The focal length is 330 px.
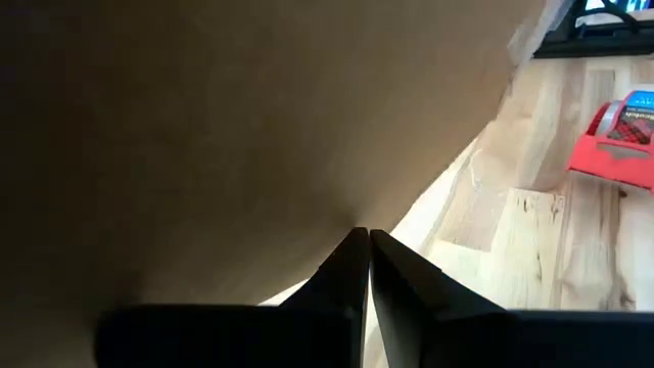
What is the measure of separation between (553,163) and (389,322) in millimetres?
322

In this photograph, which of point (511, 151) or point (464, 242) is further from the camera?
point (511, 151)

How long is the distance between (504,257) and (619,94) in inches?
11.85

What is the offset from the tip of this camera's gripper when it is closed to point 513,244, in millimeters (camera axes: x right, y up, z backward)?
(130, -25, -141)

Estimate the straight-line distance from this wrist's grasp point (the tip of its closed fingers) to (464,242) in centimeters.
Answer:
18.3

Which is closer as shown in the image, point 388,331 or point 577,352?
point 577,352

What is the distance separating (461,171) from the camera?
0.337 m

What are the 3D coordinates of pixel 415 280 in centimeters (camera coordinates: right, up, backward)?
(1.8, -1.9, -6.9)

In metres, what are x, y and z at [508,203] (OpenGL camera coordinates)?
(0.154, -0.014, -0.284)

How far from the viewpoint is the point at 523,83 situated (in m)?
0.457

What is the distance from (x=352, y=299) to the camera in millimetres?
61

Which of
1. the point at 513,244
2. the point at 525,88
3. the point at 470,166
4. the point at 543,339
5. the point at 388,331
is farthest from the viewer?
the point at 525,88

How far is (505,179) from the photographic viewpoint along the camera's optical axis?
31.2cm

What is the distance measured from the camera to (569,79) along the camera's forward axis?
1.438 feet

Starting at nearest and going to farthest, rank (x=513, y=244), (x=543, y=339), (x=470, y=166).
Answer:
1. (x=543, y=339)
2. (x=513, y=244)
3. (x=470, y=166)

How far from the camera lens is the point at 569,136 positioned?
34.7cm

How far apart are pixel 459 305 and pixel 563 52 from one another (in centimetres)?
56.0

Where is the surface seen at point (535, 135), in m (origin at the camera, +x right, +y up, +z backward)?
(0.227, 0.057, -0.362)

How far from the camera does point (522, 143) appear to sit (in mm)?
355

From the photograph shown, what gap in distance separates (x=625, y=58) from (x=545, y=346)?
22.78 inches

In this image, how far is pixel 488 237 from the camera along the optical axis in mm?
261

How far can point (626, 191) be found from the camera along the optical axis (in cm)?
26.7

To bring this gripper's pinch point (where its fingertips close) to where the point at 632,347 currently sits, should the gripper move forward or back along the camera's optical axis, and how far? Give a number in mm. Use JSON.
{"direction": "back", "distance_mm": 74}

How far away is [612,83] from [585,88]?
0.029m

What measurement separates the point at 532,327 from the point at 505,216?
10.64 inches

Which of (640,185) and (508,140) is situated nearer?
(640,185)
